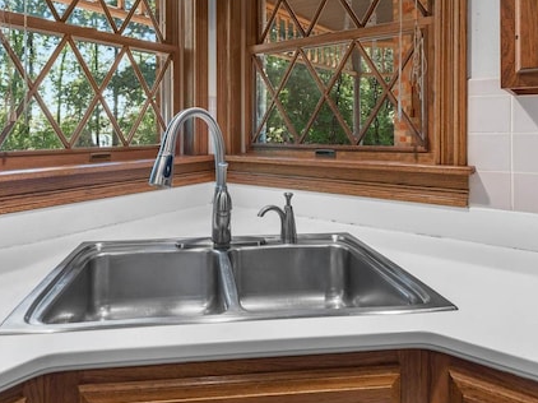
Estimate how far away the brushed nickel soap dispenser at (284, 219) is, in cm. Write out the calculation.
Edges: (285, 192), (285, 243)
Physical span ≈ 16.1 cm
Apparent span = 243 − 192 = 51 px
Focal length ≈ 380 px
Distance from the camera = focal length × physical span ÷ apparent span = 380 × 16.1 ÷ 51 = 120.0 cm
